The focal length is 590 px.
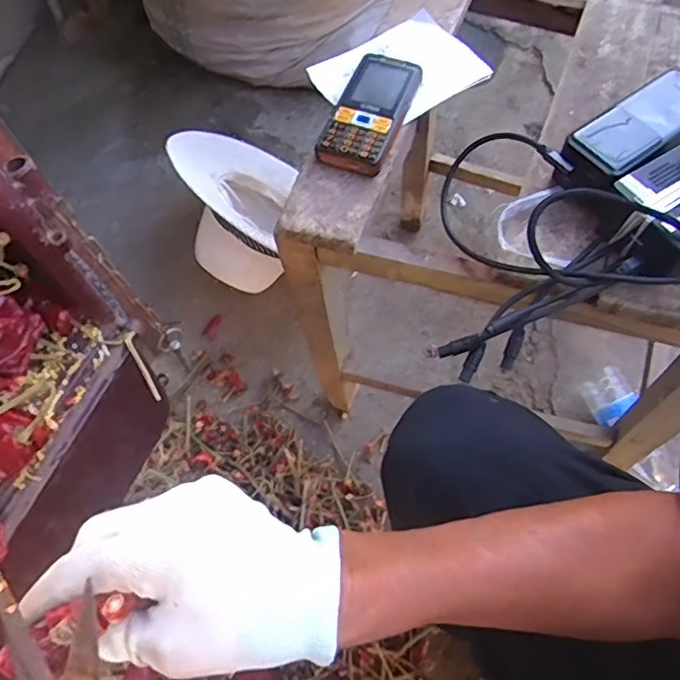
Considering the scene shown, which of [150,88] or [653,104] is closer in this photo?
[653,104]

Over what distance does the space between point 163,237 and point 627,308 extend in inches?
31.68

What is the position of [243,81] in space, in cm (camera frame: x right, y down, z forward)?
(-19.0, -51.4, 115.6)

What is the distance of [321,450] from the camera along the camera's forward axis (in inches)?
32.40

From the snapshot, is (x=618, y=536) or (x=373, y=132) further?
(x=373, y=132)

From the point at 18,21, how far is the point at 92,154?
1.220 ft

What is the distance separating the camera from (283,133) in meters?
1.10

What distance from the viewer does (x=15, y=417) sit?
0.43 m

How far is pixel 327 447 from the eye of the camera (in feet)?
2.71

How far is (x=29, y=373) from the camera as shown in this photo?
47.2cm

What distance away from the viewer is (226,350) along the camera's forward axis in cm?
92.1

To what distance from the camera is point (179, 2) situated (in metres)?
0.99

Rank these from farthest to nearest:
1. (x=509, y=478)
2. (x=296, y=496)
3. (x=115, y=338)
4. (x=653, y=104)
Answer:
(x=296, y=496)
(x=115, y=338)
(x=653, y=104)
(x=509, y=478)

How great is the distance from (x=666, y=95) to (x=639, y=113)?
3.5 cm

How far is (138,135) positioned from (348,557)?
40.61 inches

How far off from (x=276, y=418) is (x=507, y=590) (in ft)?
1.89

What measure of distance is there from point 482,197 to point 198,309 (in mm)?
500

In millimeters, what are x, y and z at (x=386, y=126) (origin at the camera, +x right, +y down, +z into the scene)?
(39, -178, 482)

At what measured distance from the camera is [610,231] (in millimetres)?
437

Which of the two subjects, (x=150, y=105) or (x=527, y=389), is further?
(x=150, y=105)

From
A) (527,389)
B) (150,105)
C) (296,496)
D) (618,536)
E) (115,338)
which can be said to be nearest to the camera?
(618,536)

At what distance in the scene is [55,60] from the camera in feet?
3.92

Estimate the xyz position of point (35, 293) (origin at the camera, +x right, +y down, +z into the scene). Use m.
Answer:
(-0.244, -0.038, 0.478)
